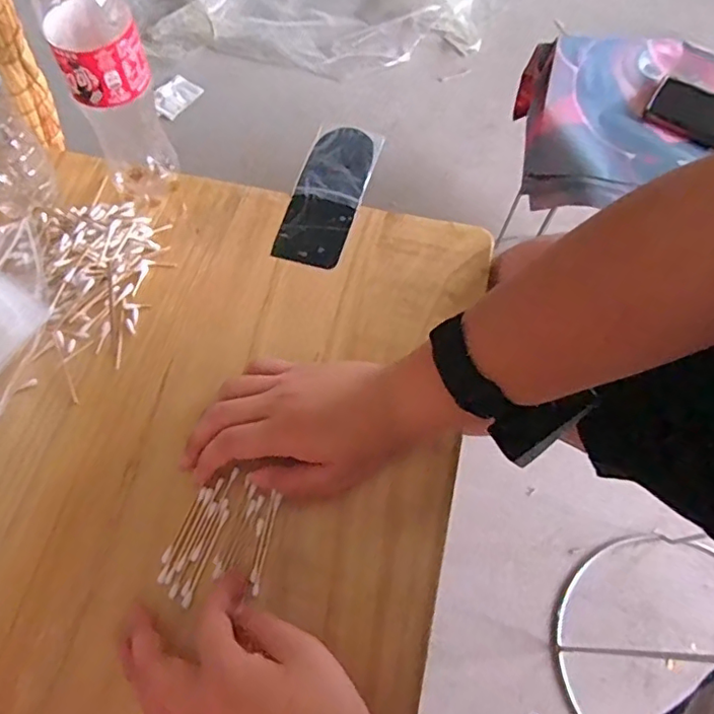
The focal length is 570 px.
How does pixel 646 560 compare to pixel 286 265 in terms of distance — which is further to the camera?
pixel 646 560

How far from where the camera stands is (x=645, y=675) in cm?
84.3

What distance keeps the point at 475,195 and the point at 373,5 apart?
1.796 feet

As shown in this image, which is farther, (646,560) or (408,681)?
(646,560)

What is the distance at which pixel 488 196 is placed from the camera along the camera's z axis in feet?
4.030

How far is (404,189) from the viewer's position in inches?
48.16

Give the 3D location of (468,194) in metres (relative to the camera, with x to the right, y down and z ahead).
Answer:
(0.227, -0.336, 1.231)

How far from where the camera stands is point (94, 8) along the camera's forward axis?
38.5 cm

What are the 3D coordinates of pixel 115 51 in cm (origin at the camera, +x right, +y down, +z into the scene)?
(-16.8, -21.0, 39.5)

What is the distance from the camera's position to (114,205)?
52.0 centimetres

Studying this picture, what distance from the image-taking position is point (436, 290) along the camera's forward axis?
0.501 m

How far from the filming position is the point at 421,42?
135.9cm

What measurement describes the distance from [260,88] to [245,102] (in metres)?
0.050

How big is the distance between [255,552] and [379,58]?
124.3cm

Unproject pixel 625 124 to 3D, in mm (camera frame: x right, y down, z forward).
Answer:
(310, -270, 707)

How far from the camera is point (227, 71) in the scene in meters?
1.316

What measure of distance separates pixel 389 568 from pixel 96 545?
0.688 ft

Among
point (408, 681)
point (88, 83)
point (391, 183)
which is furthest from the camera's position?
point (391, 183)

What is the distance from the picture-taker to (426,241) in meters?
0.521

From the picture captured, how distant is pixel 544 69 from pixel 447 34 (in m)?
0.786

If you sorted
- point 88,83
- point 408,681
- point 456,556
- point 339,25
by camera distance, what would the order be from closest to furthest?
point 408,681
point 88,83
point 456,556
point 339,25

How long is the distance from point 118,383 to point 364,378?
8.03 inches

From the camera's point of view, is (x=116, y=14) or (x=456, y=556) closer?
(x=116, y=14)
